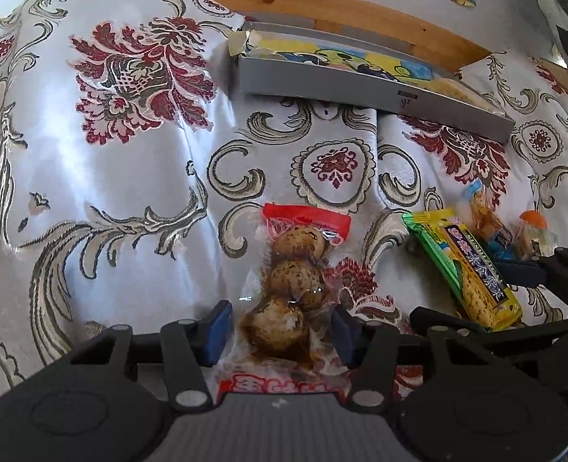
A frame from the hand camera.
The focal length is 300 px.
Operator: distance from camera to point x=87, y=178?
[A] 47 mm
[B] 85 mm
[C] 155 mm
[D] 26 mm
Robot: [C] 155 mm
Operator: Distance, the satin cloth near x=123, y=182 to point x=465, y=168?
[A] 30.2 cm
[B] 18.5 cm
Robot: [A] 30.2 cm
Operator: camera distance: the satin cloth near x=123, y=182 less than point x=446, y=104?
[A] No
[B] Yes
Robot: [B] Yes
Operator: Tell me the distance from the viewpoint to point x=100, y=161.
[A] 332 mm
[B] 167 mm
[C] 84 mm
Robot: [B] 167 mm
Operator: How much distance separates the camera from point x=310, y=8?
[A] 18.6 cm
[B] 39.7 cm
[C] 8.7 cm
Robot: [B] 39.7 cm
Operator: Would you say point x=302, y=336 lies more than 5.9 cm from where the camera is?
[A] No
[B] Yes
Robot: [B] Yes
